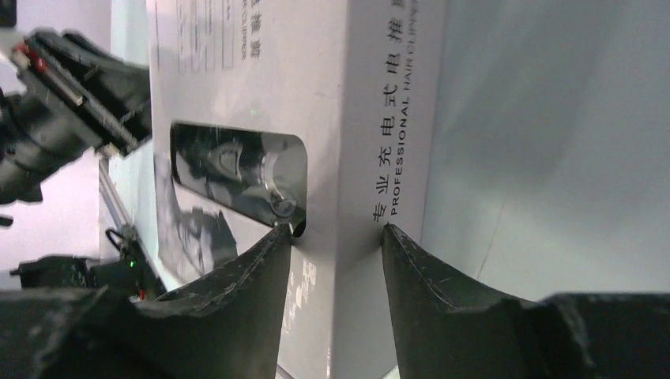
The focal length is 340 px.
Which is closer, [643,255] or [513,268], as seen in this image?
[643,255]

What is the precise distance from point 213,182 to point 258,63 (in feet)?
0.244

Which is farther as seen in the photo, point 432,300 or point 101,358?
point 432,300

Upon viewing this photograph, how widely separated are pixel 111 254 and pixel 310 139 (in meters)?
0.598

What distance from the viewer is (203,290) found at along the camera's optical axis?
75 millimetres

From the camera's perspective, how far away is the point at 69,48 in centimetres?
25.2

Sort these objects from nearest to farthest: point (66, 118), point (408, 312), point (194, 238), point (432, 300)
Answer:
point (432, 300), point (408, 312), point (194, 238), point (66, 118)

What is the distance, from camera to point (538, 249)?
0.135m

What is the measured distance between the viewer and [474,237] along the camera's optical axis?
0.153 meters

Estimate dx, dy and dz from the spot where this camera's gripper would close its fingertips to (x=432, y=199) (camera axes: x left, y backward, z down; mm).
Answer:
(-47, -17, -13)

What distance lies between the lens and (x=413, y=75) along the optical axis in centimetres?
13.9

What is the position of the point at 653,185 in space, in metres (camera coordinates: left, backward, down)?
(-0.102, -0.109, -0.002)

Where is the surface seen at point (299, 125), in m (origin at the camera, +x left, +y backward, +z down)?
(0.015, -0.132, -0.026)

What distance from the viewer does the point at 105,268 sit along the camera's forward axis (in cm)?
50.0

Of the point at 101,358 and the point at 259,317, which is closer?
the point at 101,358

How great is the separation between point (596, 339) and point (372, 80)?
0.354 ft

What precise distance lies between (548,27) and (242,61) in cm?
12.4

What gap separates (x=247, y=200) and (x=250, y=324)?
95 mm

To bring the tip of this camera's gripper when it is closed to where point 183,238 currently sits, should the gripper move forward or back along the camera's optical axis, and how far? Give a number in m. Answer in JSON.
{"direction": "forward", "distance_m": 0.078}

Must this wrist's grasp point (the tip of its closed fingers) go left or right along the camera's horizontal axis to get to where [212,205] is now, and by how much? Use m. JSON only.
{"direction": "left", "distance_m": 0.070}

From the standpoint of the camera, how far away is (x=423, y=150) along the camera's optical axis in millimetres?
154

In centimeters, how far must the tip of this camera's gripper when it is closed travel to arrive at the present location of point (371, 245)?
1.8

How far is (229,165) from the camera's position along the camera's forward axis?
17.3cm

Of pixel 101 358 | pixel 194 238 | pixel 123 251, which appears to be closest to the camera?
pixel 101 358

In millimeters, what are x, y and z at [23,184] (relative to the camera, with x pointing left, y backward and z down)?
(266, -284, -6)

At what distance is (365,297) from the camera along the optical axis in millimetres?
144

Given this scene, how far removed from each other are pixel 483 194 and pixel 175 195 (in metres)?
0.187
